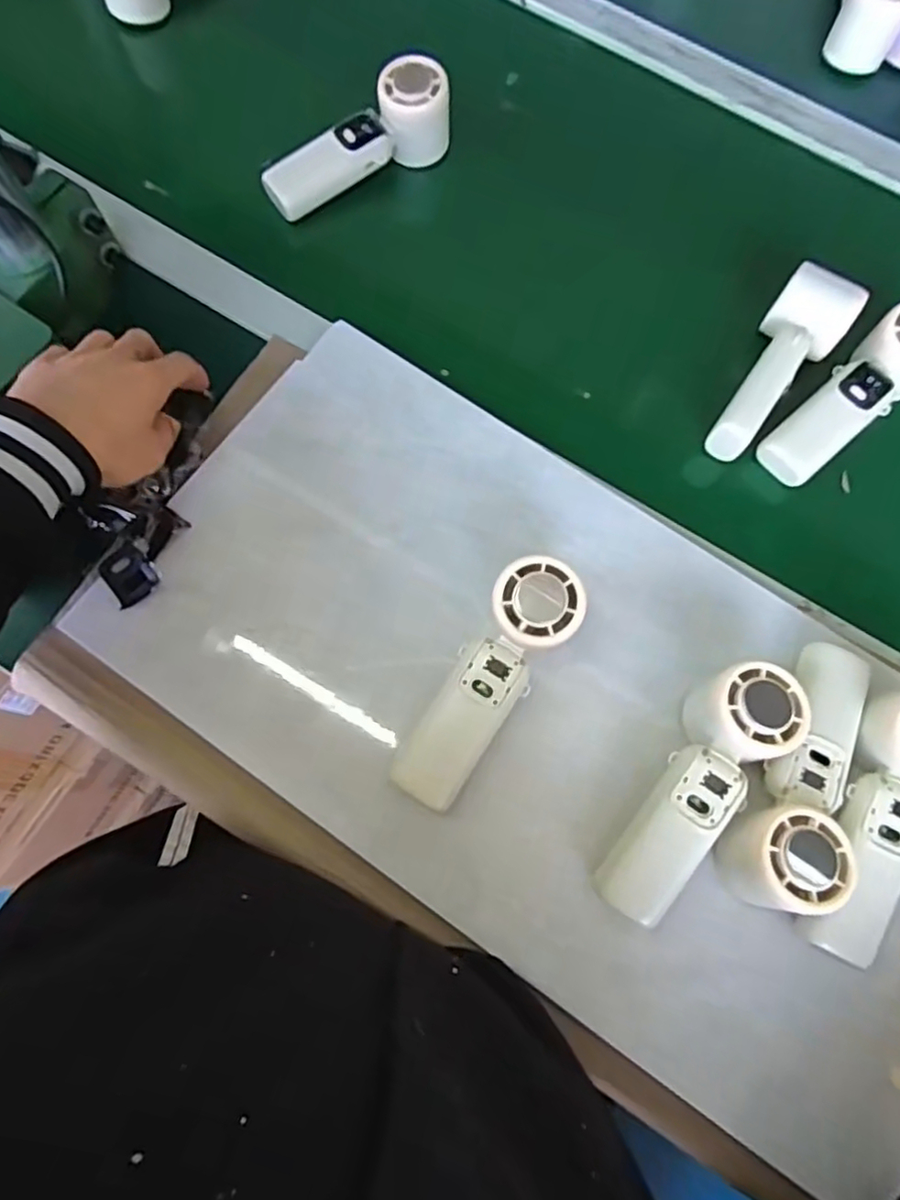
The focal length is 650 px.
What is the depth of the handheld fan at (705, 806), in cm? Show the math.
Edge pixels: (785, 670), (602, 899)
Physical span ≈ 17.6 cm
Apparent span = √((785 - 602)² + (899 - 670)²) = 293 px
Depth = focal length · physical span / apparent span = 650 · 17.6 / 293 = 39.0 cm
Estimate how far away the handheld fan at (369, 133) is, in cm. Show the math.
Edge pixels: (283, 219), (448, 77)
Physical span ≈ 17.7 cm
Apparent span = √((448 - 283)² + (219 - 77)²) = 218 px
Depth = focal length · physical span / apparent span = 650 · 17.7 / 218 = 52.8 cm
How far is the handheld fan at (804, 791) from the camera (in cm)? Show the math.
Edge pixels: (865, 662), (758, 906)
Physical span ≈ 16.1 cm
Apparent span = √((865 - 758)² + (906 - 662)²) = 266 px
Depth = focal length · physical span / apparent span = 650 · 16.1 / 266 = 39.3 cm
